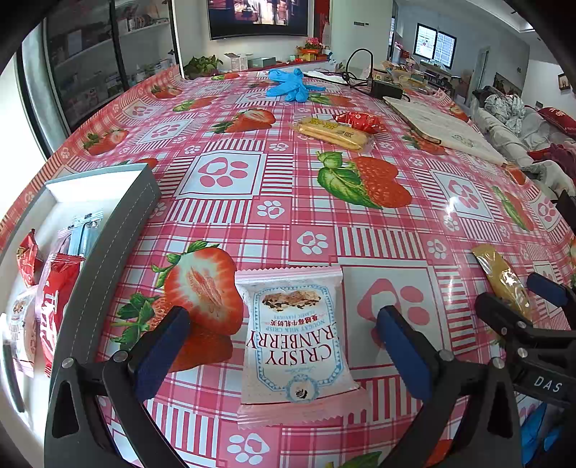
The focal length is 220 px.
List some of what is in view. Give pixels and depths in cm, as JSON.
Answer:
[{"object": "pink cranberry packet", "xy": [295, 341], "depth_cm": 8.5}, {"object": "yellow biscuit pack", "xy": [332, 133], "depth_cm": 20.4}, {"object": "strawberry tablecloth", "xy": [288, 201], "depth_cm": 16.0}, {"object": "red wrapper", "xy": [358, 120], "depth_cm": 21.6}]

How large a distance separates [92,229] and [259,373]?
16.0cm

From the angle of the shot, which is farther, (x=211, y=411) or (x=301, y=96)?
(x=301, y=96)

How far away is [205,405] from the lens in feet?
0.269

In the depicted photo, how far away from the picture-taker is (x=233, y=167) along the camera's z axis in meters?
0.188

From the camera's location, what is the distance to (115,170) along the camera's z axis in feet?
0.477

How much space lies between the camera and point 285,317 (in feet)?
0.300

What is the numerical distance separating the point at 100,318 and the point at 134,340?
2.9cm

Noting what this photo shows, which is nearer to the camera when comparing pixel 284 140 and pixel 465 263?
pixel 465 263

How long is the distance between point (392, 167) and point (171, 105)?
1.386ft

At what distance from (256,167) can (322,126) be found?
0.093 metres

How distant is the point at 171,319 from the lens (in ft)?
0.291

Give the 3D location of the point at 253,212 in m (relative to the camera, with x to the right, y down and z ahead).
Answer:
(-0.020, -0.023, 0.154)

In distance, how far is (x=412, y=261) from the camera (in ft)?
0.425

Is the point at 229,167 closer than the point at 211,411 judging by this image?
No

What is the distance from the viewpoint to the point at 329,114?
0.270m

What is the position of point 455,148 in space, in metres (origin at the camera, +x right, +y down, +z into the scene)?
(0.270, -0.151, 0.241)

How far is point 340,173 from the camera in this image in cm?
18.1
